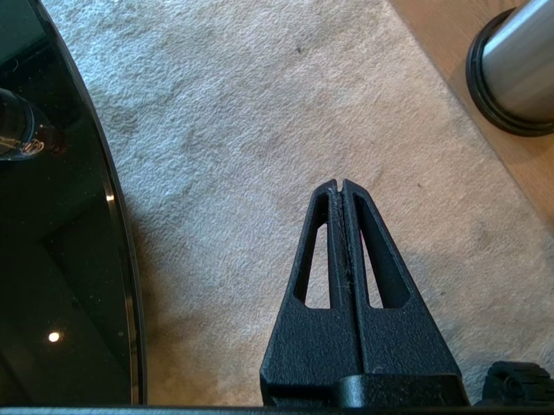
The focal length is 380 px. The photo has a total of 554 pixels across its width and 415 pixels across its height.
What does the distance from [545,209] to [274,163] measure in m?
0.477

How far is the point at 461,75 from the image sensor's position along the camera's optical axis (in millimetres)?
640

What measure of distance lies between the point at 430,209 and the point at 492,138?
0.168 meters

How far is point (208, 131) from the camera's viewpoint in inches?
25.98

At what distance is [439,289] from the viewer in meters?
0.615

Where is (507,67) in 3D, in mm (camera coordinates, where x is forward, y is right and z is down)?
(550, 353, -216)

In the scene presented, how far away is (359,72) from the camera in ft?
2.130

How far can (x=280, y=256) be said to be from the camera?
637 mm

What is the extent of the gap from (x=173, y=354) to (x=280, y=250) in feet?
0.812

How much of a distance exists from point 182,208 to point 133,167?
11.1cm

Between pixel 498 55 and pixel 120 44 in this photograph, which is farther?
pixel 120 44

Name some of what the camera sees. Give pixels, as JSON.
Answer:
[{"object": "glossy black round table", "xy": [23, 259]}]

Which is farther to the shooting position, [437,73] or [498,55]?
[437,73]

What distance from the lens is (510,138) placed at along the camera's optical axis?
2.054ft

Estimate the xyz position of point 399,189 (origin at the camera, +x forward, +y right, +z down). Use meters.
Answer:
(0.631, 0.209, -0.030)

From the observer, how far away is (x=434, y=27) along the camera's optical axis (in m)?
0.649

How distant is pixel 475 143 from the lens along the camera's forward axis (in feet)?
2.058
